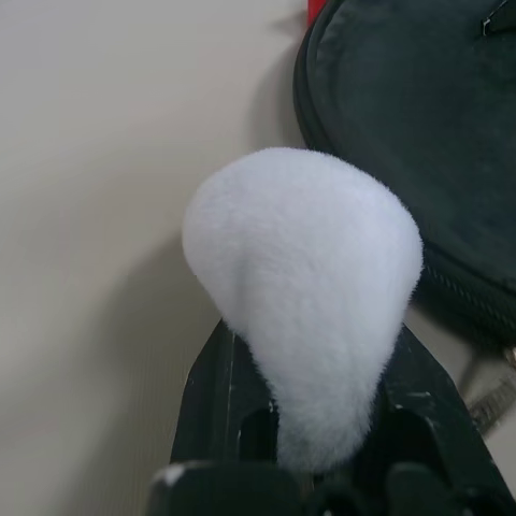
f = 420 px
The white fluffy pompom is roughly 34 millimetres across.
